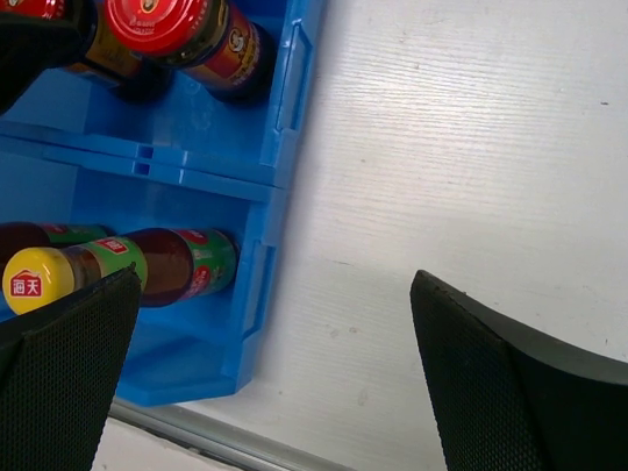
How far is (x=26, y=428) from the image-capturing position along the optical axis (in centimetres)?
8.6

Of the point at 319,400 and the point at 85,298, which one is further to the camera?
the point at 319,400

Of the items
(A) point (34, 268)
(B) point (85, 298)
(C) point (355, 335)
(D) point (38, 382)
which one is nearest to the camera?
(D) point (38, 382)

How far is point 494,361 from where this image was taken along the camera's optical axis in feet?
0.30

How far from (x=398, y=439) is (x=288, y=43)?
30.0 centimetres

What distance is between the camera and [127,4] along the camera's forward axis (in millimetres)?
249

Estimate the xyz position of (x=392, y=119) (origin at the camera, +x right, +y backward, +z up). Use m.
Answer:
(0.059, -0.348, 0.089)

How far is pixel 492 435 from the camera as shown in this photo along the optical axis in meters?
0.09

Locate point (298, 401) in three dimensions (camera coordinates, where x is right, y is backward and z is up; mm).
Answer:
(-13, -370, -134)

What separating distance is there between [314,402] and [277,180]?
18.0cm

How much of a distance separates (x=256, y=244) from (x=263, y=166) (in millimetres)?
55

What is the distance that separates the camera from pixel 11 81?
0.26 meters

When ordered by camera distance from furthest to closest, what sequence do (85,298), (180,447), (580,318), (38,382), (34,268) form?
(180,447) → (580,318) → (34,268) → (85,298) → (38,382)

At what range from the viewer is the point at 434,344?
127 millimetres

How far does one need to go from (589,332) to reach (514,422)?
0.28 metres

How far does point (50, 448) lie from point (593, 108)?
353 mm

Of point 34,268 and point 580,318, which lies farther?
point 580,318

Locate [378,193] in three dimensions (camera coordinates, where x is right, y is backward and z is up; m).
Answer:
(0.049, -0.351, 0.032)

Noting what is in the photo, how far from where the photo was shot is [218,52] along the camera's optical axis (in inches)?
11.12

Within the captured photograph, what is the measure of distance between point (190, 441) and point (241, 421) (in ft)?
0.18

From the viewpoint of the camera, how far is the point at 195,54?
26.9 cm

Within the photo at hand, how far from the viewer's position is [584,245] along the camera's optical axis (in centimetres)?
31.4

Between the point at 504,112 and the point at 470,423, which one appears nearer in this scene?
the point at 470,423
